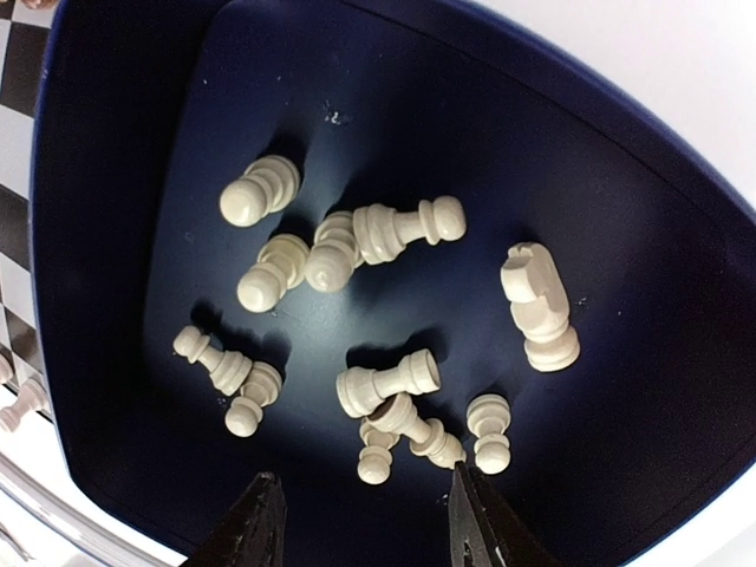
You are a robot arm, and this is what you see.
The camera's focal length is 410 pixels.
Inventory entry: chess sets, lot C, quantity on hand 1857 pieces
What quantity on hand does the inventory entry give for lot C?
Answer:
1857 pieces
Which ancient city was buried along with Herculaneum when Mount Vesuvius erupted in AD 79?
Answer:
Pompeii
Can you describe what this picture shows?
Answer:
A view from a robot's wrist or hand-held gripper shows cream-coloured chess pieces scattered in a dark blue container, with part of a checkered board at the left edge.
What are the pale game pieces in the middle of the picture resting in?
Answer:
A dark blue bin
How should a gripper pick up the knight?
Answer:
Gently, by the sides of its body
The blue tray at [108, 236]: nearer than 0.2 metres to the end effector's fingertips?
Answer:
yes
